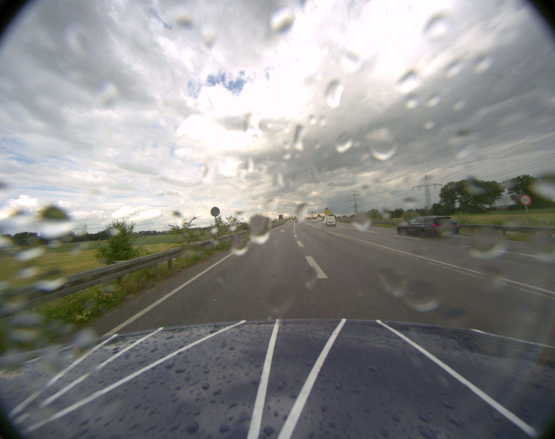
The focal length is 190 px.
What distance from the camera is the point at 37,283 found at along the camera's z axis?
19383 millimetres

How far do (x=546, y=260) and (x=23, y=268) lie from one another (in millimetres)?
55722

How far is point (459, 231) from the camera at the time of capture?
10.8m

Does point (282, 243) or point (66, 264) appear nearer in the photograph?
point (282, 243)

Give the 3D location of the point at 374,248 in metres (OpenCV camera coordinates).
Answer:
(4.95, 1.40, 10.04)

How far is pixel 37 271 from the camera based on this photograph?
88.4 ft

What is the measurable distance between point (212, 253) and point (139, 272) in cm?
558

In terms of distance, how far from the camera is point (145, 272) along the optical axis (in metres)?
4.88

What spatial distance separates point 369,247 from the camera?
34.5ft

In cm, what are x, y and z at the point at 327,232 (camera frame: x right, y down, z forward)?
(545, 117, 2174)

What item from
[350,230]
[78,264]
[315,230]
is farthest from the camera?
[78,264]

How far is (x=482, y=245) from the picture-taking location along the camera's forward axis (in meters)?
9.89

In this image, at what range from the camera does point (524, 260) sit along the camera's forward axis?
6667mm

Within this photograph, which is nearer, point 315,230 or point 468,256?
point 468,256

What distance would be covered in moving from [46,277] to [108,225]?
54.1 ft

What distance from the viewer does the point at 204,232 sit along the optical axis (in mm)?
23844

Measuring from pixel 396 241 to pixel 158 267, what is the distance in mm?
12950

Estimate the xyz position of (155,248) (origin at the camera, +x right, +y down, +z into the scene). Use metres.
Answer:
(-31.19, 6.95, 49.57)

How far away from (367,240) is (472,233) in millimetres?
5210

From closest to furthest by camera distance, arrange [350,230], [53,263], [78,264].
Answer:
[350,230], [78,264], [53,263]

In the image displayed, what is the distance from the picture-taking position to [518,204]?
446 inches

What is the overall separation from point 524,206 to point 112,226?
25.9 meters

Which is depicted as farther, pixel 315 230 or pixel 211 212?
pixel 315 230
